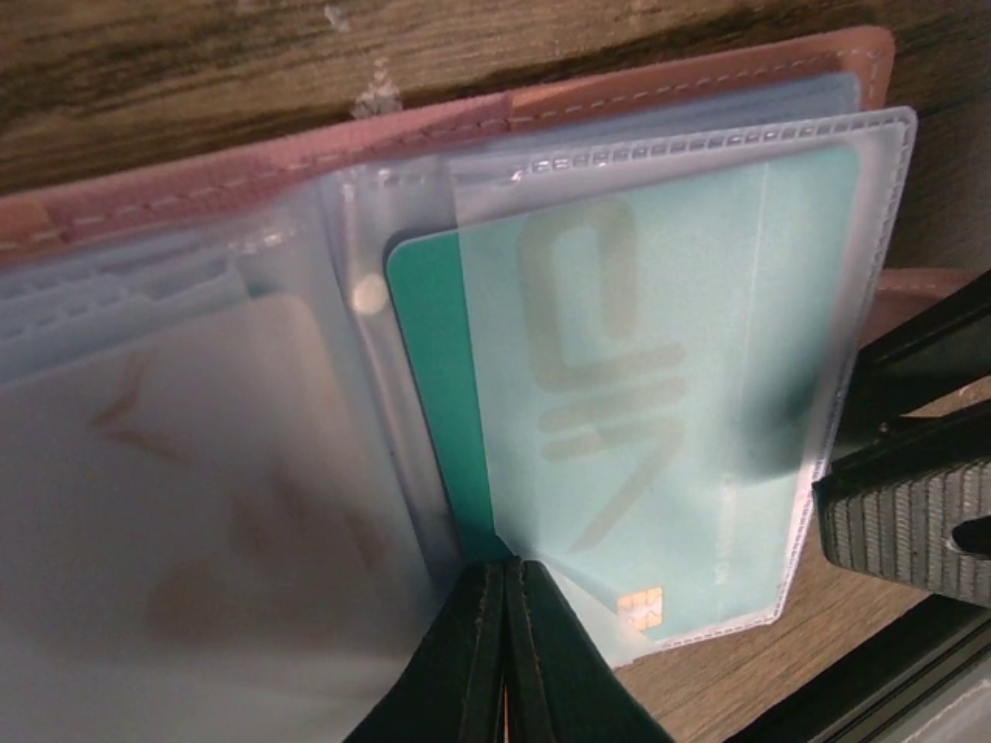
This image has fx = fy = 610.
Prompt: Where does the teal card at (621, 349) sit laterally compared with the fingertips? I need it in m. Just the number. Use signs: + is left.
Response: -0.014

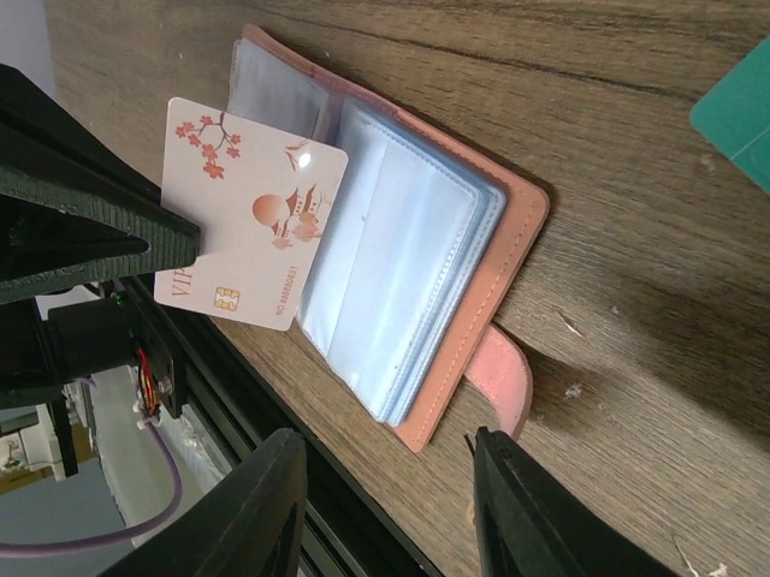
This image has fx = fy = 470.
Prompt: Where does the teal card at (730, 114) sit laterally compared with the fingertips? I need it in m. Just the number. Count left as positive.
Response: -0.064

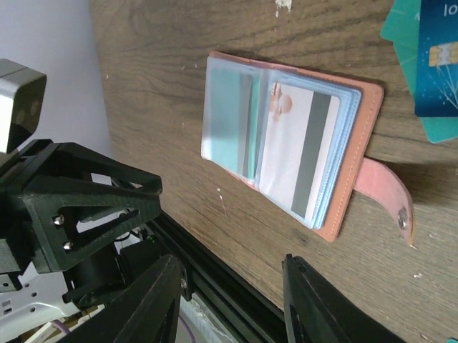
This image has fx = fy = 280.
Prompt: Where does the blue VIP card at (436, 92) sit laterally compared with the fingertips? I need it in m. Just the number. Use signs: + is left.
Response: -0.093

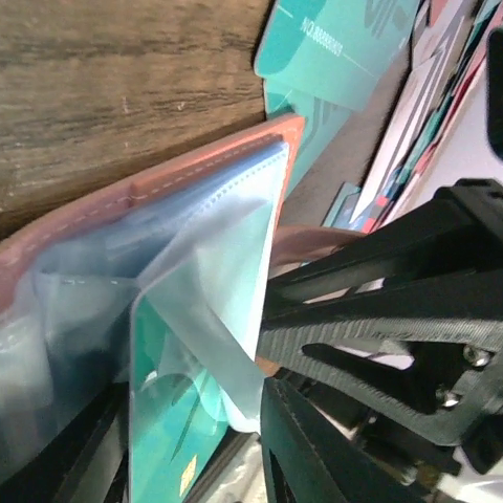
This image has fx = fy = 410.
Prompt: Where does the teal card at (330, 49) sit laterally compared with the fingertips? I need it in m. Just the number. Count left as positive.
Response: -0.033

